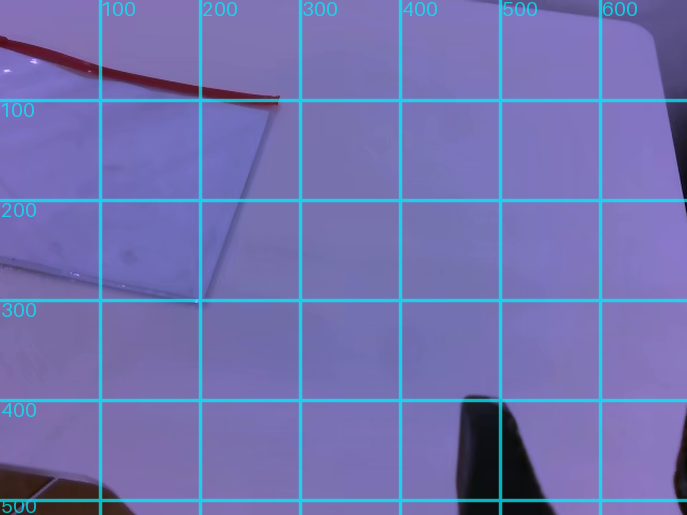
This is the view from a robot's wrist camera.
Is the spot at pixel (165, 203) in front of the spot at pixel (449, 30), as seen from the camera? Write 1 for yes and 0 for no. 1
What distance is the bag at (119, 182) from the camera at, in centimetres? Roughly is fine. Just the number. 58
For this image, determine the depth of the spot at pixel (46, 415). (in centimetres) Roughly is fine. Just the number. 47
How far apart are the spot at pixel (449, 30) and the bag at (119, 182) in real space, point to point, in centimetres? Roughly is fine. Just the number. 38
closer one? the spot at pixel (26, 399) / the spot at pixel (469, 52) spot at pixel (26, 399)
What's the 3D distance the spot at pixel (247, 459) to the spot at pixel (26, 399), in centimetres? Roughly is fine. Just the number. 17
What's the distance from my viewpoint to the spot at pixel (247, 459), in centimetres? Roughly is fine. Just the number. 46
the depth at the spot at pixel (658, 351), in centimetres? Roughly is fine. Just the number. 52
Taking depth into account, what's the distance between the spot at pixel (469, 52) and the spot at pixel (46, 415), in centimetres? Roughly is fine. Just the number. 52
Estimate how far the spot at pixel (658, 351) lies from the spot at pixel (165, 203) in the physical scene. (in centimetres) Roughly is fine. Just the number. 42
